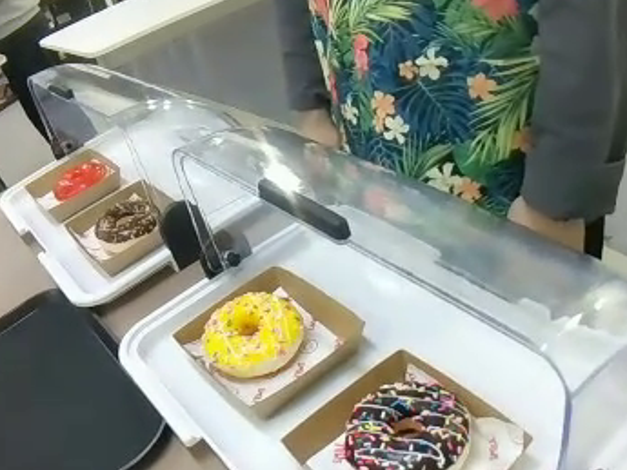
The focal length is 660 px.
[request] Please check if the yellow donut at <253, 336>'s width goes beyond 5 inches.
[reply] No
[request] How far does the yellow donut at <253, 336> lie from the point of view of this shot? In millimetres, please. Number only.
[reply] 599
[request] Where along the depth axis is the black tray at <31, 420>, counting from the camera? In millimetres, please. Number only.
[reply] 640
